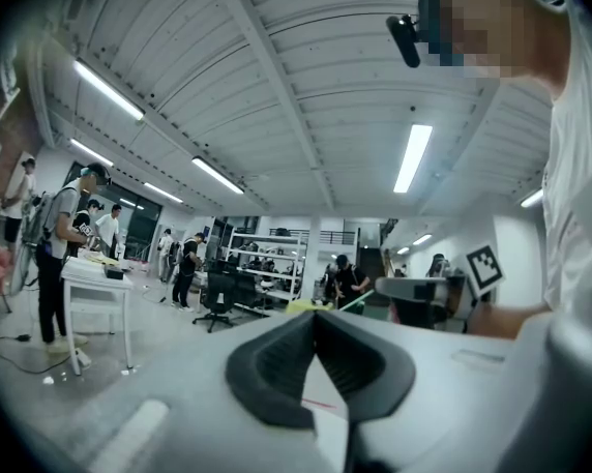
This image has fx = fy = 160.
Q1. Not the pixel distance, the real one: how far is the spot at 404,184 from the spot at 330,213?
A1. 212.9 centimetres

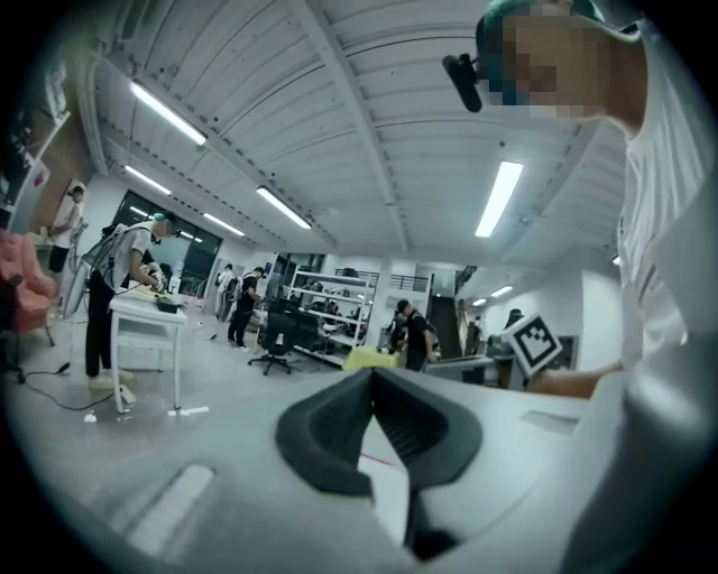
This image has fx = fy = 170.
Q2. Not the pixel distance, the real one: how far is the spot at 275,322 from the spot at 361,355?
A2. 139.8 centimetres

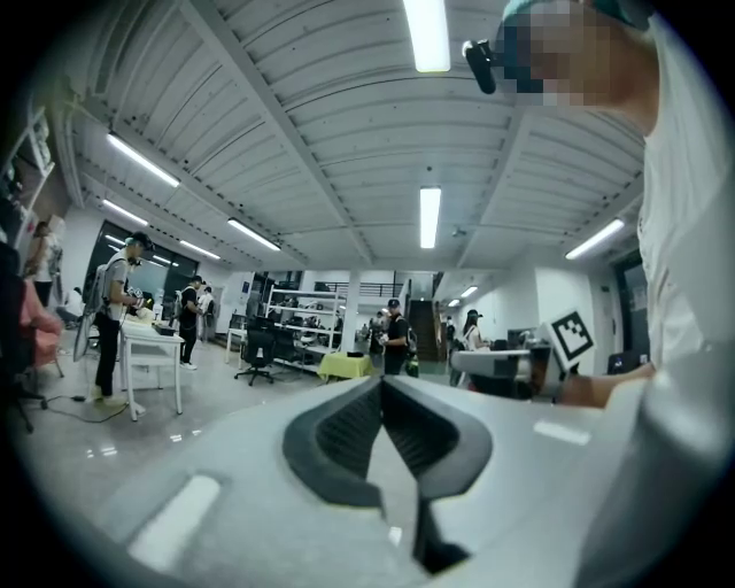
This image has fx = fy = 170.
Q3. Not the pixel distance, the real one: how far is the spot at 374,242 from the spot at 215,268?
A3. 519.9 centimetres

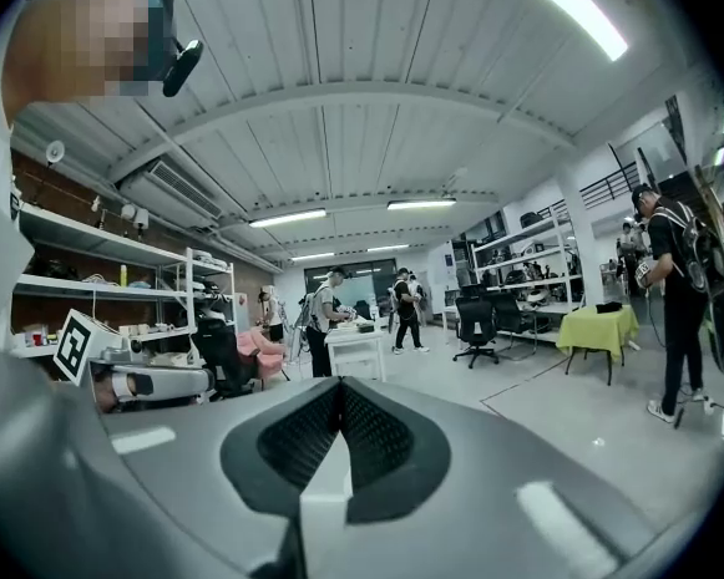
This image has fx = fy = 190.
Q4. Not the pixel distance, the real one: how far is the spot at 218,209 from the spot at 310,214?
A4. 145.7 centimetres

